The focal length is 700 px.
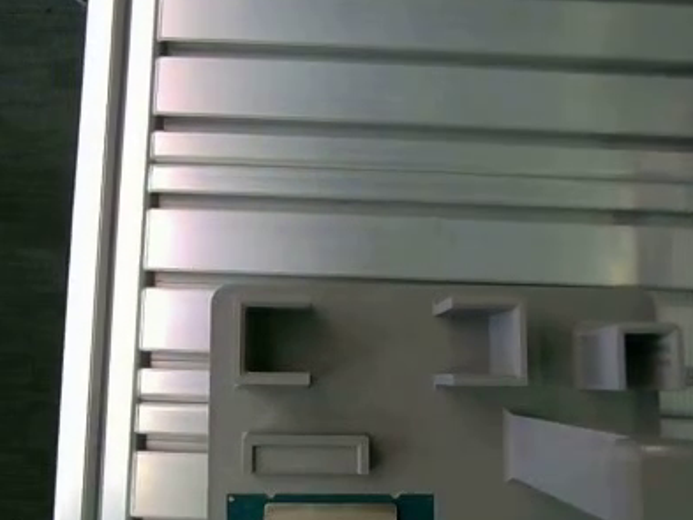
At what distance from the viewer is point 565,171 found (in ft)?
1.19

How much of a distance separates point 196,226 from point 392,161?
10.4 centimetres

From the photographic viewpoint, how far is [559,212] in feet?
1.18

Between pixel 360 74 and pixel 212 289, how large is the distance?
5.24 inches

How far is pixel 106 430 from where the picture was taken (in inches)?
12.89

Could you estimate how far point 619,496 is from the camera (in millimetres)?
204

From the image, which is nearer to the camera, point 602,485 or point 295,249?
point 602,485

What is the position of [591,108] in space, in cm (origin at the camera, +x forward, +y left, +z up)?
(36.8, -12.5, 7.7)

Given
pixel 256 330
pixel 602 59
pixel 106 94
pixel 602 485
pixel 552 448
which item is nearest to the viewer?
pixel 602 485

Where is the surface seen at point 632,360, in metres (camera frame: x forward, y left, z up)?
(0.336, -0.135, -0.048)

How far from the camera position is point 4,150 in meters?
1.17

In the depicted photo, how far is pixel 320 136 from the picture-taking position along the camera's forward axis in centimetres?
35.7

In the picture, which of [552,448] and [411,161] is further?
[411,161]

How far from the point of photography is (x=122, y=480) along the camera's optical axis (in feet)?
1.06

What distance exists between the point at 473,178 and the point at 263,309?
0.421ft

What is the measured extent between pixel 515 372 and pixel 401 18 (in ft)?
0.62

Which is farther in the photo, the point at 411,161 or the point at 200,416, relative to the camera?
the point at 411,161

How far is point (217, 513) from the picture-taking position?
0.32 metres

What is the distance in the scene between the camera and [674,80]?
0.37 m

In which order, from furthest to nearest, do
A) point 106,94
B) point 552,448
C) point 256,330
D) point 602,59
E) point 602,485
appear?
point 602,59
point 106,94
point 256,330
point 552,448
point 602,485

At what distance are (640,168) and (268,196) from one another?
0.623 ft

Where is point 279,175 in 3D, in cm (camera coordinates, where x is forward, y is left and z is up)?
(35.2, 3.4, 4.2)

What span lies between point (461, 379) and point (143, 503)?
16.2 centimetres
